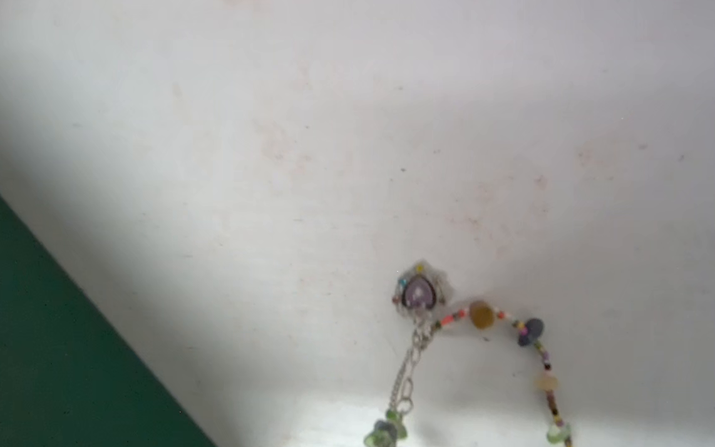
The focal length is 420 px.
**between the surface at (27, 165) and the surface at (653, 381) which is further from camera**
surface at (27, 165)

**Estimate the camera's range to the surface at (441, 423). Use inches. Leave out the unit.**
5.2

**Looking from the camera, how much further away is the surface at (264, 35) than the surface at (67, 428) in inches? Leave out the unit.**
1.3

**What's the depth of the surface at (307, 437) in this frame in inches? Leave out the unit.**
5.5

**Estimate the true distance between the surface at (441, 423) and the surface at (570, 233). Use inches. Leave out the unit.**
2.7

